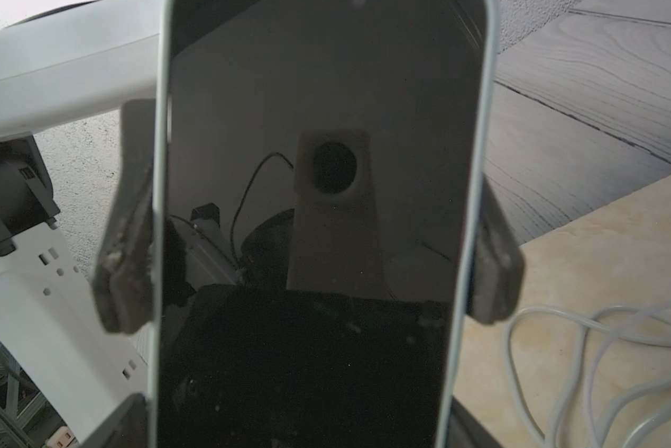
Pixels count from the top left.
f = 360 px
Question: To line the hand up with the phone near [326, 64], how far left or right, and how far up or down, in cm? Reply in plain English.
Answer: Roughly 0.6 cm to the right and 7.8 cm up.

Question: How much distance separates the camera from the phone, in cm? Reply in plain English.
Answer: Approximately 6.9 cm.

